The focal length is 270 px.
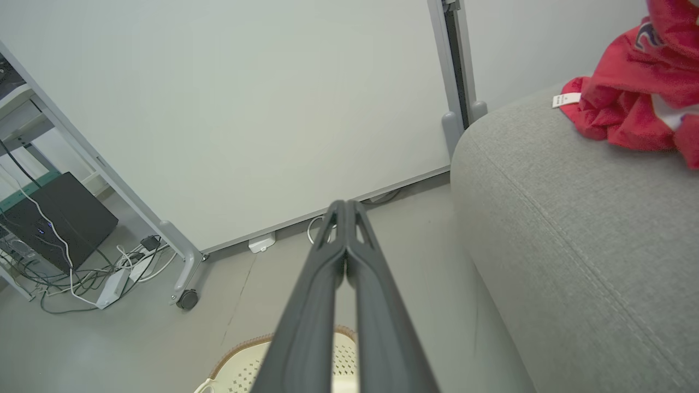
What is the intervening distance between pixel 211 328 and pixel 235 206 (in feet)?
1.20

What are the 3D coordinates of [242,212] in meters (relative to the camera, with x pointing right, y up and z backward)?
(-0.341, -0.057, -0.877)

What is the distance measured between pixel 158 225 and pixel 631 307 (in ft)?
3.60

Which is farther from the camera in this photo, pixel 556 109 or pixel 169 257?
pixel 169 257

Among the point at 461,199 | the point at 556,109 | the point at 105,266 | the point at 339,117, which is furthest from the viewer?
the point at 105,266

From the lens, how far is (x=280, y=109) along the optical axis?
0.69m

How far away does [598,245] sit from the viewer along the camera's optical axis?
198 mm

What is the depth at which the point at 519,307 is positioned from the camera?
284 millimetres

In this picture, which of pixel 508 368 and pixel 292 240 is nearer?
pixel 508 368

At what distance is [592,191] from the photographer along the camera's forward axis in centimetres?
22.4

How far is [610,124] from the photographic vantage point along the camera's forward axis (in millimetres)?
244

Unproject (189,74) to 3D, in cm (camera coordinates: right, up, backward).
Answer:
(-38.0, 29.4, -63.8)

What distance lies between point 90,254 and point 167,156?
4.873ft

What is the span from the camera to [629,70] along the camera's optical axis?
0.707 ft

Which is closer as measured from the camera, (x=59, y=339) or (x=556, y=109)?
(x=556, y=109)

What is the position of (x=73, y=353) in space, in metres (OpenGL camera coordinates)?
(-0.991, -0.577, -0.906)

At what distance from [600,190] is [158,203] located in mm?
1036

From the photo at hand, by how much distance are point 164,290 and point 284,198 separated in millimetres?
632

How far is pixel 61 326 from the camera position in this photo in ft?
3.56

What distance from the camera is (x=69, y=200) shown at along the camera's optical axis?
1.63 m

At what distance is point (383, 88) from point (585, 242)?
566 millimetres

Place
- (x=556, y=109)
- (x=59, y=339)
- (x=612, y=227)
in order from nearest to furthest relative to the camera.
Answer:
(x=612, y=227), (x=556, y=109), (x=59, y=339)

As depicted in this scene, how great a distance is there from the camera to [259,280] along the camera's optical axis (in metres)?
0.84
